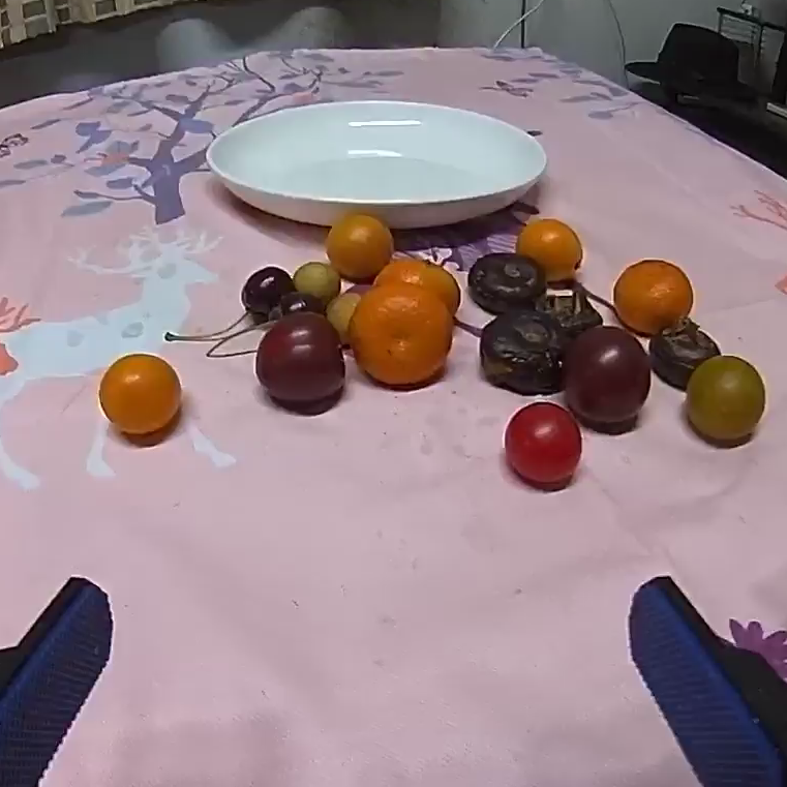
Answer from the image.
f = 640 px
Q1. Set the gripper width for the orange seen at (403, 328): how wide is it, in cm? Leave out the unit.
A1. 4.4

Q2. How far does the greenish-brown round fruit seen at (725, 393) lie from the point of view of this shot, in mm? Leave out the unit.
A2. 243

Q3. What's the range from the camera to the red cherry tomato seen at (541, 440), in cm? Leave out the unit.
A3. 23.3

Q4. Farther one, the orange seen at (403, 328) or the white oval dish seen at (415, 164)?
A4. white oval dish

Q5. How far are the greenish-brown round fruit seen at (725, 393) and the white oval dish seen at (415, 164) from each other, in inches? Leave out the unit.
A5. 13.2

